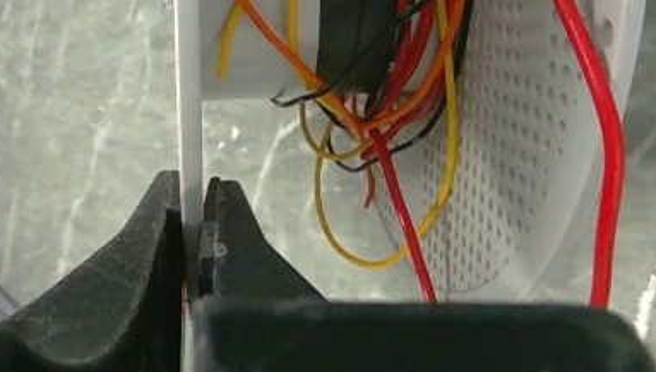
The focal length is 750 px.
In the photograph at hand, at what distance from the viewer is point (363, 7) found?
0.187m

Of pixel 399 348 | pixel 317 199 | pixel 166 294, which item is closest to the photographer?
pixel 399 348

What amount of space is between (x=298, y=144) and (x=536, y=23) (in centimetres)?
18.7

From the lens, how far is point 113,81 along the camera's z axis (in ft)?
1.403

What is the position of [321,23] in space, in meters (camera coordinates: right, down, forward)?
(-0.002, -0.041, 0.186)

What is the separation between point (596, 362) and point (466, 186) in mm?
161

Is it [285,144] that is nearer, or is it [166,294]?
[166,294]

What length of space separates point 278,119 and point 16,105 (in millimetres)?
285

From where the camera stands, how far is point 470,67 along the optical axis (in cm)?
19.5

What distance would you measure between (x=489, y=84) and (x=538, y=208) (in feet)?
0.136

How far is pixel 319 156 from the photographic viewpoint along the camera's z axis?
31.5 centimetres

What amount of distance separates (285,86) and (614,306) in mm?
129

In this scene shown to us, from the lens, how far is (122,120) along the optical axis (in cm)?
42.7

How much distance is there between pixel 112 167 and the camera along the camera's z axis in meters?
0.444

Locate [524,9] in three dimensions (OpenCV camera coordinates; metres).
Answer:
(0.040, -0.037, 0.157)

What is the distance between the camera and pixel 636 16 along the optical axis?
0.378 ft

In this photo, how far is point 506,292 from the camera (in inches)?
6.62

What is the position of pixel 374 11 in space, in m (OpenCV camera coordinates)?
(0.011, -0.044, 0.188)

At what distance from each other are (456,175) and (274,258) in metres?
0.107

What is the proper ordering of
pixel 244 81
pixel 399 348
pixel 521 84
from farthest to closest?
pixel 244 81 → pixel 521 84 → pixel 399 348

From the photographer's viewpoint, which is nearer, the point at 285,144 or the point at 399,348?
the point at 399,348

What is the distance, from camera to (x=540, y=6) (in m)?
0.148
